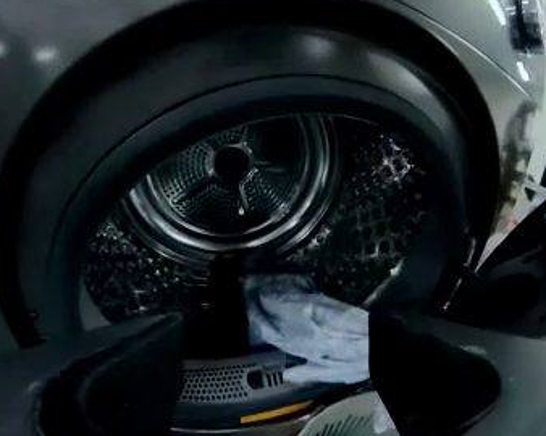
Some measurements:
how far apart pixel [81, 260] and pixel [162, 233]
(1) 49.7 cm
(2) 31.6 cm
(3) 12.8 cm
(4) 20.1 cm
(1) 49.7 cm

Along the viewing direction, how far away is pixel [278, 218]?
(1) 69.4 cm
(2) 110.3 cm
(1) 69.4 cm

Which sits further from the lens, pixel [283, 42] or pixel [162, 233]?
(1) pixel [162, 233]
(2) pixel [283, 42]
(1) pixel [162, 233]

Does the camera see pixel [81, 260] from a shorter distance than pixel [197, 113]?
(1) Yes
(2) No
(2) No

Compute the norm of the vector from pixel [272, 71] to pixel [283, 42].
1.4 cm

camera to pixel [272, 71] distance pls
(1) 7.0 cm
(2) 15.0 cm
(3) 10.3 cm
(3) 10.3 cm

